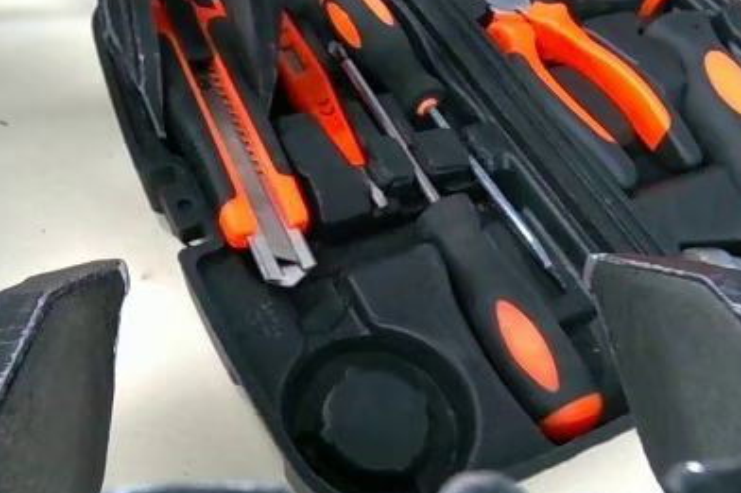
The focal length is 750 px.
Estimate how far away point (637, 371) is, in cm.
9.0
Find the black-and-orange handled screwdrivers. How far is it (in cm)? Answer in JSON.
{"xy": [507, 306], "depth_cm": 23.9}
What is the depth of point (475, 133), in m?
0.281
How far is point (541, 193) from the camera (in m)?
0.268
